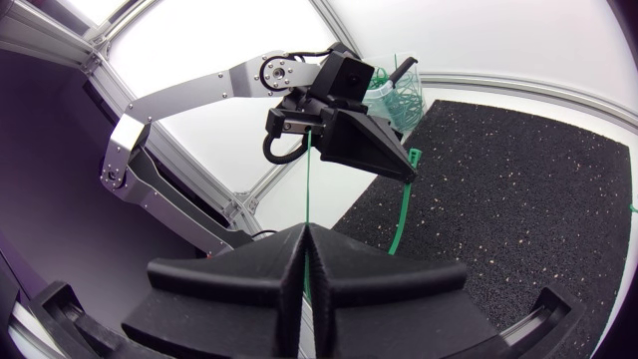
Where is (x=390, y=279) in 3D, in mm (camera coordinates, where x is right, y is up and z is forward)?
(16, -22, 39)

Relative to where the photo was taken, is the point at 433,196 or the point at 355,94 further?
the point at 433,196

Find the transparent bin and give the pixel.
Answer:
(395, 95)

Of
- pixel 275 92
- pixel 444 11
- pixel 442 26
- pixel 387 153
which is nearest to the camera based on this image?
pixel 387 153

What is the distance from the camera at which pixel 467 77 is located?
0.496 meters

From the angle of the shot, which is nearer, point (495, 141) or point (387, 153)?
point (387, 153)

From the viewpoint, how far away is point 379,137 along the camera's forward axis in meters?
0.175

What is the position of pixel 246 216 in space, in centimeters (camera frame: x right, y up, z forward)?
(-19.4, -15.0, 67.1)

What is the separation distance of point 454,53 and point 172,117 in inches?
33.98

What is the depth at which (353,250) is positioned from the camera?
6.3cm

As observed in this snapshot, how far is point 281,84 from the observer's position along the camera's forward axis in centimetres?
24.5

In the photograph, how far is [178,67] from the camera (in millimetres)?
555

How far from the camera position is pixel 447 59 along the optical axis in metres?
0.540

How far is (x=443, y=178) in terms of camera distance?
0.390 meters

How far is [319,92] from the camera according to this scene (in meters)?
0.229

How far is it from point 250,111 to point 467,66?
2.288ft

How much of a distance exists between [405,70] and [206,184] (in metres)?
0.642

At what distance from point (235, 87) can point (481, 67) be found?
0.640 meters
